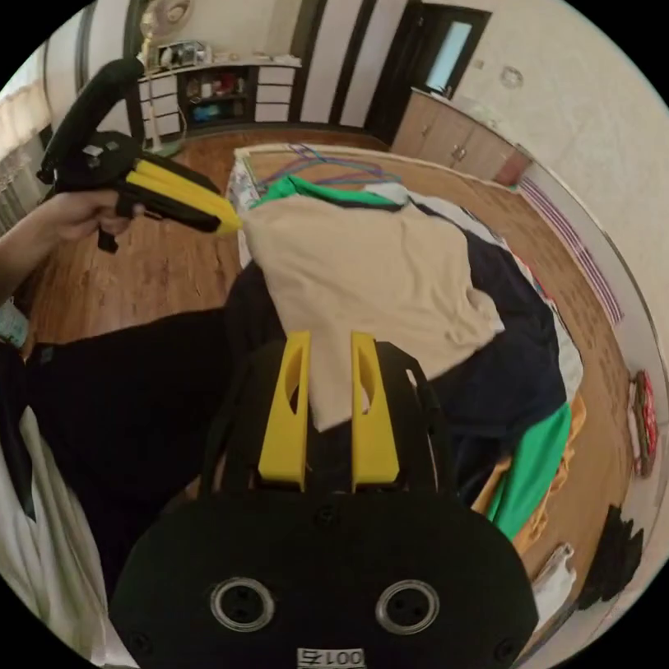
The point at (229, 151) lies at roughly 1.49 meters from the camera.
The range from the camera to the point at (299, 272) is 0.24 meters.
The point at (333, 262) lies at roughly 0.26 meters from the camera.
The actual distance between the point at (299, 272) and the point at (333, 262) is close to 0.04 meters.
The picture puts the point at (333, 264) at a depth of 0.26 meters.
